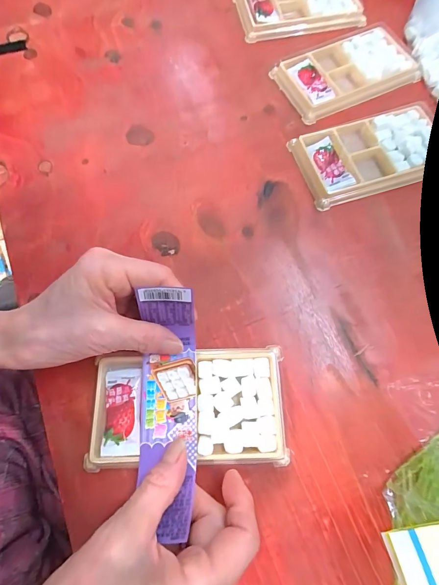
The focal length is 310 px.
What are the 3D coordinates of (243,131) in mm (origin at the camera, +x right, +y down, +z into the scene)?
(24, -161, 312)

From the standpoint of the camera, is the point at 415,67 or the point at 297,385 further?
the point at 415,67

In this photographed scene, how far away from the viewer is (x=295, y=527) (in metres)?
0.202

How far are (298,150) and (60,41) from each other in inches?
12.01

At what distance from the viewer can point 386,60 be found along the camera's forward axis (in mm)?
325

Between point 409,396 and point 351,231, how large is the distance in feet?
0.456

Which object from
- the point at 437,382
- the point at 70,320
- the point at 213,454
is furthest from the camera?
the point at 437,382

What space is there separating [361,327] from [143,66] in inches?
13.83

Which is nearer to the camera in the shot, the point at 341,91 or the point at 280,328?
the point at 280,328

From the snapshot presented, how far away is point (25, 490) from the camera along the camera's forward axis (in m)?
0.245

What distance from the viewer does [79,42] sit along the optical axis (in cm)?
35.5

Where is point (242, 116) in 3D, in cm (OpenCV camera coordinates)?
(2.4, -18.0, 31.7)

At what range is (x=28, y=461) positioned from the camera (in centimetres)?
25.9

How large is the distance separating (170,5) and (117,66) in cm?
11.2

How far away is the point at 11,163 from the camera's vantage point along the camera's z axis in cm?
29.8

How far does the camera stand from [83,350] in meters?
0.188

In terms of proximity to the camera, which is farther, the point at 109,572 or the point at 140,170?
the point at 140,170

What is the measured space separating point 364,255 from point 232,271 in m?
0.114

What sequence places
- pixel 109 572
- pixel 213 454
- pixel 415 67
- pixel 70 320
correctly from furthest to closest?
pixel 415 67 → pixel 213 454 → pixel 70 320 → pixel 109 572

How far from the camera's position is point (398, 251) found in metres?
0.267

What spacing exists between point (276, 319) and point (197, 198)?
0.132m

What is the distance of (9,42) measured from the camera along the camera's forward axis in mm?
356

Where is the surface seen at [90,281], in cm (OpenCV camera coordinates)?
(-7.6, -0.6, 18.3)
